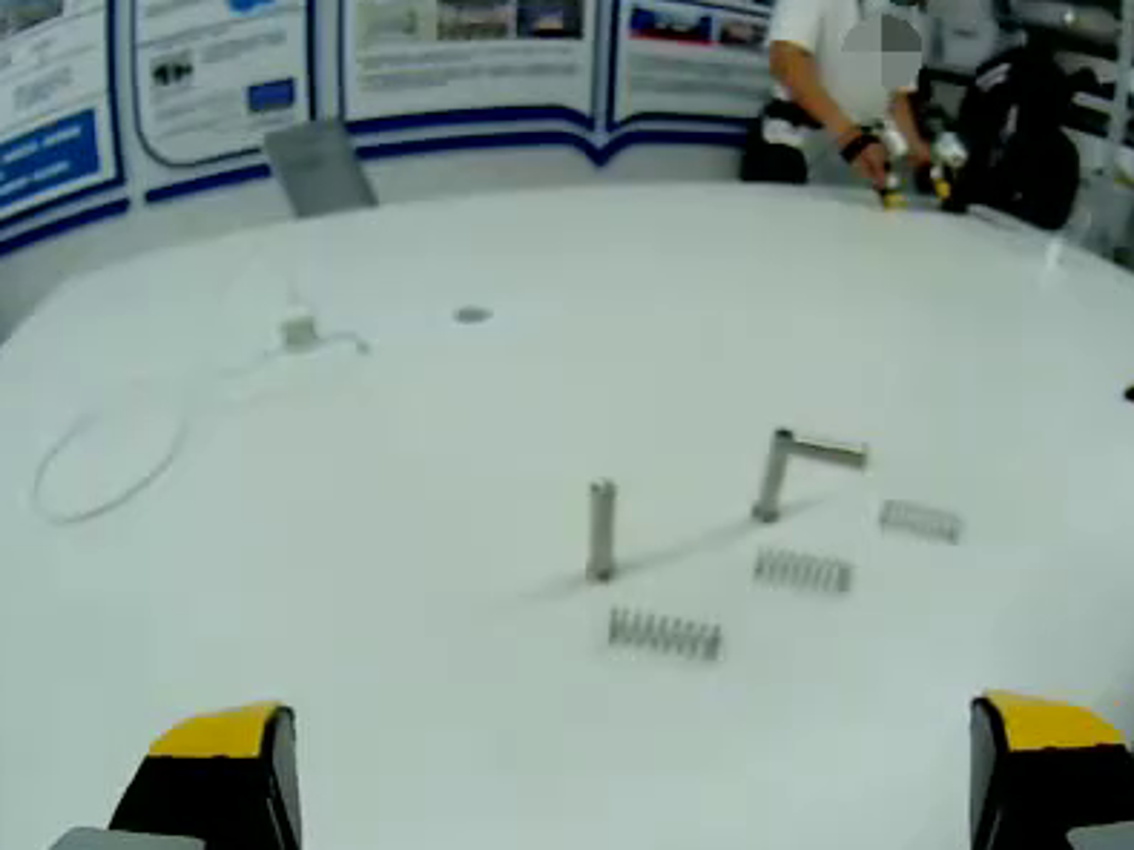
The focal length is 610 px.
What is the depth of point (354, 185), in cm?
146.6
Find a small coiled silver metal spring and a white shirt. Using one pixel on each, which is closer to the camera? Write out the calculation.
Small coiled silver metal spring: pixel (661, 636), depth ≈ 27.5 cm
White shirt: pixel (868, 41), depth ≈ 126.1 cm
Compare the depths: 27.5 < 126.1
Closer to the camera: small coiled silver metal spring
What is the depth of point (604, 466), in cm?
38.7
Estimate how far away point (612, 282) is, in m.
0.669
